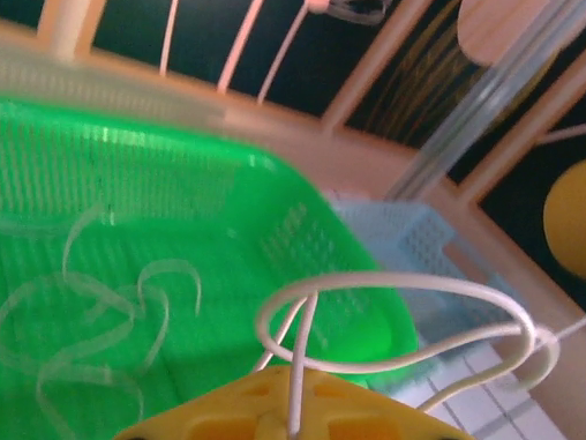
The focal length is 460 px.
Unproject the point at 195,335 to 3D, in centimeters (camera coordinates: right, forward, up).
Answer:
(-8.0, 36.9, -9.4)

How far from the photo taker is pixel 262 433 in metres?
0.066

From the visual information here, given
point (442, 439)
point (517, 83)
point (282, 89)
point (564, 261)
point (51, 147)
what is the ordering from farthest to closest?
point (517, 83)
point (564, 261)
point (282, 89)
point (51, 147)
point (442, 439)

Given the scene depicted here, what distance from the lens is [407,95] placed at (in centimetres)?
66.5

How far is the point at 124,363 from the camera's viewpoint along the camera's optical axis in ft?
1.033

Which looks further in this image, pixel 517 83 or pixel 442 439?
pixel 517 83

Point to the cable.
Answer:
(396,283)

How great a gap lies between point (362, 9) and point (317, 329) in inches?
13.96

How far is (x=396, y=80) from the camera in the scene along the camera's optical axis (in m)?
0.630

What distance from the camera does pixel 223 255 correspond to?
1.518 ft

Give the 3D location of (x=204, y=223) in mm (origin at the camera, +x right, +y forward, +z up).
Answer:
(-92, 473, -4)

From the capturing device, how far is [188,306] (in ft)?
1.272

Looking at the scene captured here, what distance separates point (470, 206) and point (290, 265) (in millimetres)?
426

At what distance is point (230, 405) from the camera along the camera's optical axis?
0.073 metres

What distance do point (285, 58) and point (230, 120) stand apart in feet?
0.311

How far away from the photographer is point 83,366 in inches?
11.66

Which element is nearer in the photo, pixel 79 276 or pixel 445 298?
pixel 79 276

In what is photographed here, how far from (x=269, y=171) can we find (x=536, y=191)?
44.9cm
